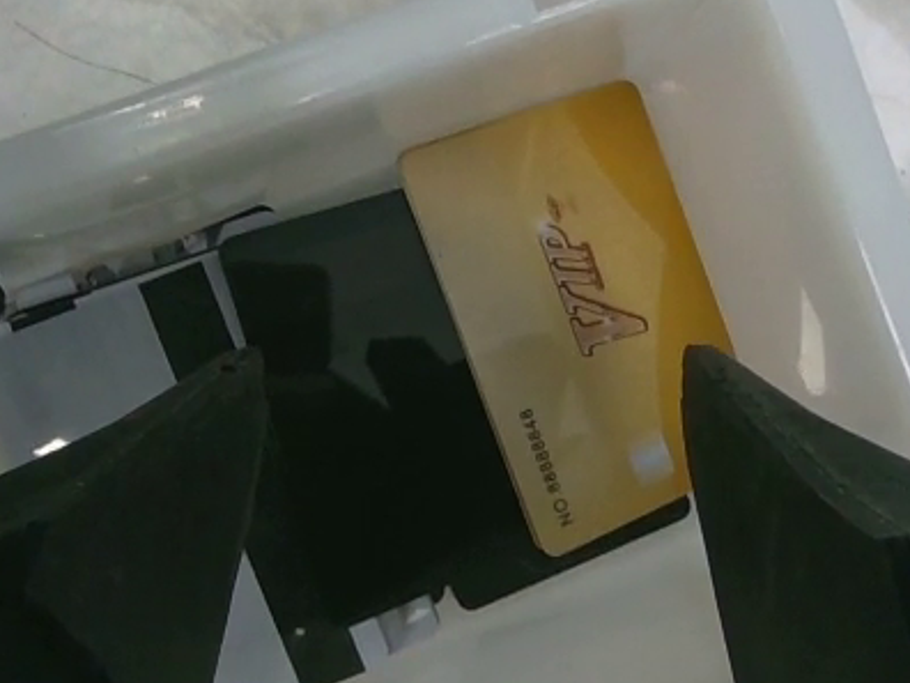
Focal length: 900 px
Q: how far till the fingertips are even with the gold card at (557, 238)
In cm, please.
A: 3.5 cm.
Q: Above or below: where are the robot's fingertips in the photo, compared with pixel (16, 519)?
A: Above.
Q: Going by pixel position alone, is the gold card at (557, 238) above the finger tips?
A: Yes.
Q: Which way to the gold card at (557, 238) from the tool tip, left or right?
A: Right.
